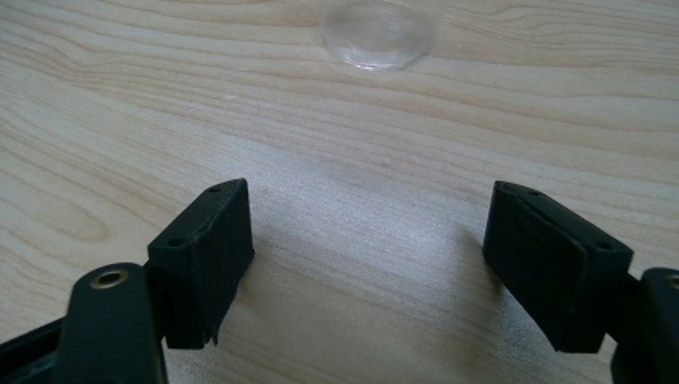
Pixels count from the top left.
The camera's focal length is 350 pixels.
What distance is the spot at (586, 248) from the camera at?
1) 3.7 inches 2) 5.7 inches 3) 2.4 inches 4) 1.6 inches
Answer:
3
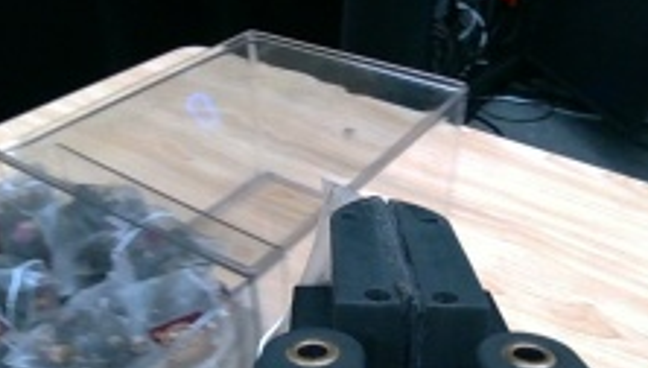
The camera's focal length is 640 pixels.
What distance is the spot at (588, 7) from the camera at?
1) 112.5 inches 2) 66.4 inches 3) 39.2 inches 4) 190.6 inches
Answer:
2
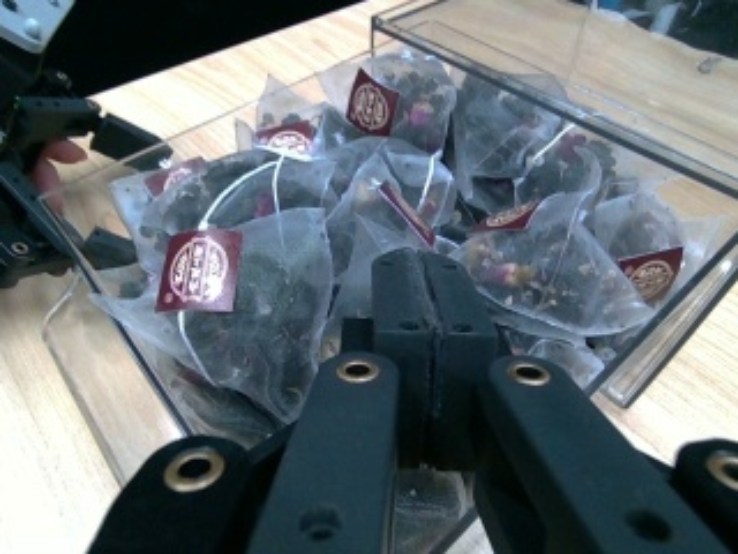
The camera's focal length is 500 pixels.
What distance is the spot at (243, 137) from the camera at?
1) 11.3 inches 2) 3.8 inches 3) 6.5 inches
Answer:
3
